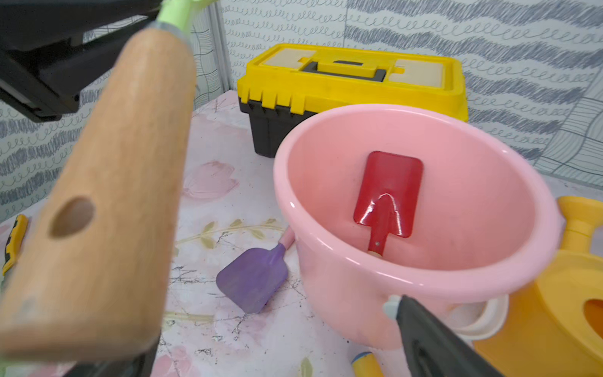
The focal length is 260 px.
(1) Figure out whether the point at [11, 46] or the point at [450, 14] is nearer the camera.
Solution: the point at [11, 46]
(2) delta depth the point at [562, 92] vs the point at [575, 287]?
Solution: around 23.5 centimetres
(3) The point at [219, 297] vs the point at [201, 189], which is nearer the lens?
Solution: the point at [219, 297]
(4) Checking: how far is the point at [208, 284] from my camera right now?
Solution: around 34.7 centimetres
